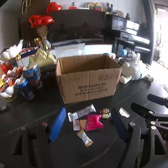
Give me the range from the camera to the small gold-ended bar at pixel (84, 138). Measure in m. 0.209m
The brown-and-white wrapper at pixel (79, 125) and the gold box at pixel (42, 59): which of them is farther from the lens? The gold box
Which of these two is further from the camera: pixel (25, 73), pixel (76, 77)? Pixel (25, 73)
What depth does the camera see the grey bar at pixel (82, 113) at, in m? 0.280m
